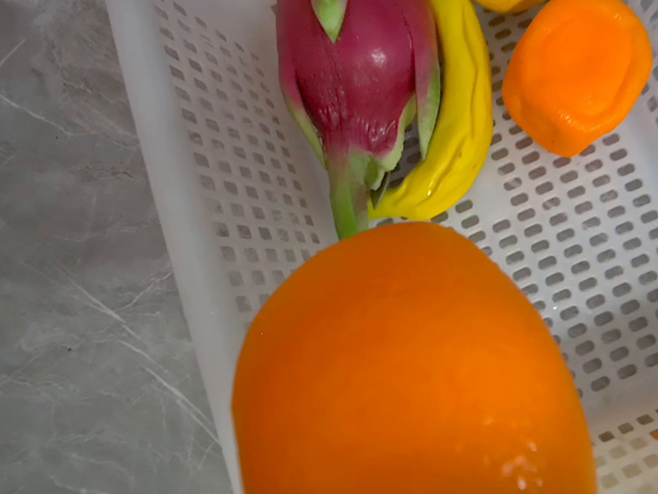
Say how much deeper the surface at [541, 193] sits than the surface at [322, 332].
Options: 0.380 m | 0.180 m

0.180 m

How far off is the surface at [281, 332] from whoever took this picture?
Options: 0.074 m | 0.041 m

0.074 m

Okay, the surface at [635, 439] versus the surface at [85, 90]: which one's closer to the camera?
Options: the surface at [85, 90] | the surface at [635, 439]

the surface at [635, 439]

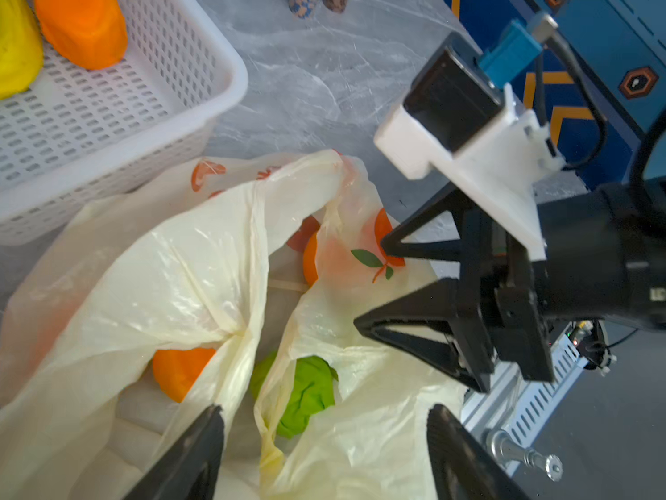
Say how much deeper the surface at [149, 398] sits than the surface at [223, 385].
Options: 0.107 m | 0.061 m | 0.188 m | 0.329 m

0.107 m

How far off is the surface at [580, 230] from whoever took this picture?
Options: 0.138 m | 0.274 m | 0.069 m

0.138 m

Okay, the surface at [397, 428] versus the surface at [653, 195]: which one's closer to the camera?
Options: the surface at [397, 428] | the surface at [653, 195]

the surface at [653, 195]

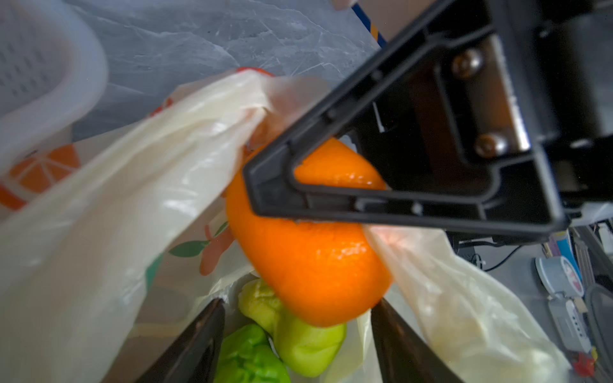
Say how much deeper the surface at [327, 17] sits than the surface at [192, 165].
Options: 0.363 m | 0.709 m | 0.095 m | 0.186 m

0.363 m

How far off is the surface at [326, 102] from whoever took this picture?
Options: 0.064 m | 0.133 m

0.064 m

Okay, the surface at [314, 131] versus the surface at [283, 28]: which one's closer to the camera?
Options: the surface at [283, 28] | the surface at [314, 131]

the surface at [314, 131]

